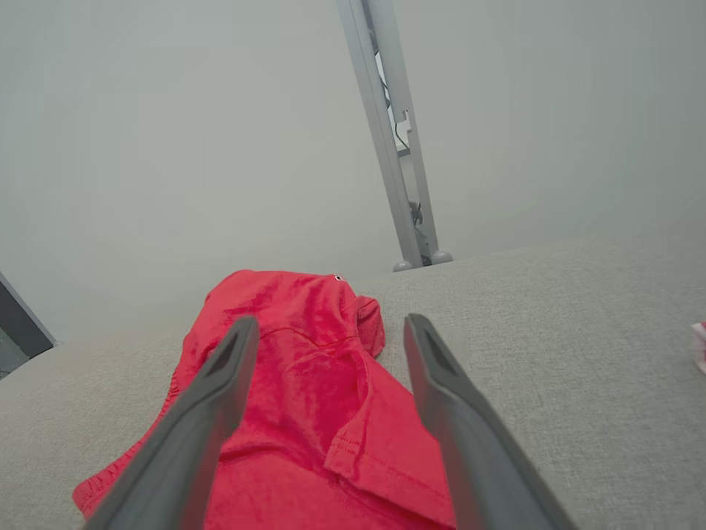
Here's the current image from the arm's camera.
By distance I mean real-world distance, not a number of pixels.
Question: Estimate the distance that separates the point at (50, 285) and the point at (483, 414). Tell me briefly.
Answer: Roughly 110.6 cm in a straight line.

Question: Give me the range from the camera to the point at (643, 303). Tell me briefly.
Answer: Around 25.3 cm.

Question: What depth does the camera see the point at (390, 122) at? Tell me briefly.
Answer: It's 63.4 cm away.

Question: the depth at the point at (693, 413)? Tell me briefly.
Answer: I'd say 17.3 cm.

